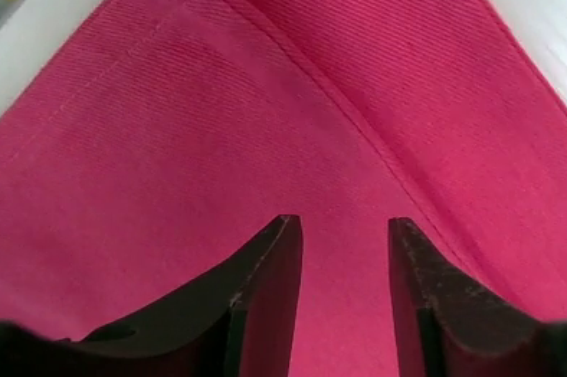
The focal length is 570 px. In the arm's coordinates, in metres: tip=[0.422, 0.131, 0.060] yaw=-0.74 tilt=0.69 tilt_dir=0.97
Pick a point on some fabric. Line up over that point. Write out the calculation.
Fabric: pixel (321, 71)
Going straight down, the gripper lands at: (358, 189)
Error right in the image ≈ -0.011 m
Error up in the image ≈ 0.039 m
Image right, in the arm's axes = (cos(yaw), sin(yaw)) = (cos(-0.74), sin(-0.74)) = (0.738, -0.674)
Image up, in the arm's axes = (-sin(yaw), cos(yaw)) = (0.674, 0.738)
Move = error right × image right + error up × image up = -0.011 × (0.738, -0.674) + 0.039 × (0.674, 0.738) = (0.018, 0.036) m
New position = tip + move = (0.422, 0.131) + (0.018, 0.036) = (0.440, 0.167) m
Distance to move = √(0.018² + 0.036²) = 0.040 m
Lined up before moving (within 0.02 m)? 0.040 ≥ 0.02, so no
